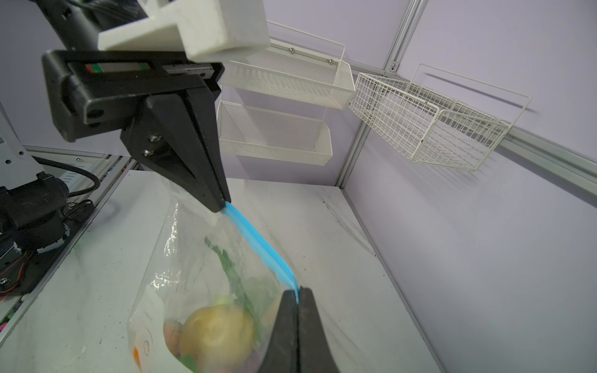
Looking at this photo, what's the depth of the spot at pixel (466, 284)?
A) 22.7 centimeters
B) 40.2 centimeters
B

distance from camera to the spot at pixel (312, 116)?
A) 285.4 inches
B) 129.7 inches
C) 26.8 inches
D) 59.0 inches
C

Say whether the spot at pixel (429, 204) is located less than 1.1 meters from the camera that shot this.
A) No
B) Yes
B

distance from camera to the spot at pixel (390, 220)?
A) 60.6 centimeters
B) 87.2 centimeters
A

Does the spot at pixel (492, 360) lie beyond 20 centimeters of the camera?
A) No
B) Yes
B

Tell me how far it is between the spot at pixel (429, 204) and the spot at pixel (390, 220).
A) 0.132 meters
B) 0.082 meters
A

